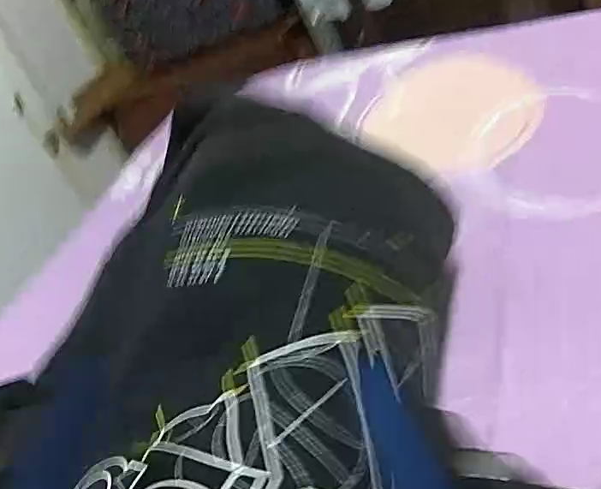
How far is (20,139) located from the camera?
116.4 cm

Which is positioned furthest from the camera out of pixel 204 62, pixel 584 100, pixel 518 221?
pixel 204 62

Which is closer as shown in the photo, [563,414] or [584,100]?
[563,414]

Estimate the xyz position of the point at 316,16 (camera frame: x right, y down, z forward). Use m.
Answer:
(0.041, -0.449, 0.976)

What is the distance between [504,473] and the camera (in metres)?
0.083

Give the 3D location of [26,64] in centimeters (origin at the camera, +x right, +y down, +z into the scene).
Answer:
(-66.7, -44.9, 111.7)

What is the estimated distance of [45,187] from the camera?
123.3 cm

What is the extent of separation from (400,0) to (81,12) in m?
0.904

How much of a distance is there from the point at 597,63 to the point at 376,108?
0.201 metres

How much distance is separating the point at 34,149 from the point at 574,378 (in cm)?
130.9

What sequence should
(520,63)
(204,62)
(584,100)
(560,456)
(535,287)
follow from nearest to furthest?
(560,456) < (535,287) < (584,100) < (520,63) < (204,62)

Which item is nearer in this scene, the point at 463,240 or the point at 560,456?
the point at 560,456

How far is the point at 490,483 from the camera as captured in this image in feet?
0.264

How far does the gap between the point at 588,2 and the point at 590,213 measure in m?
0.848

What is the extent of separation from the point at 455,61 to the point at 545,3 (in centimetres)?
37.2

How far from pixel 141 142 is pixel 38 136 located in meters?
0.290

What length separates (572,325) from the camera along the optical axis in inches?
8.41

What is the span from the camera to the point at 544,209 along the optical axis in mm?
277

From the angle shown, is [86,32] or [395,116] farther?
[86,32]

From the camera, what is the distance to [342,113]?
0.466 m

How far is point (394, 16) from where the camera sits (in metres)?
0.877

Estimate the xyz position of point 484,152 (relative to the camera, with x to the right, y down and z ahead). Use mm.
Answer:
(128, -62, 343)

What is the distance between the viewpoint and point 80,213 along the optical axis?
52.39 inches
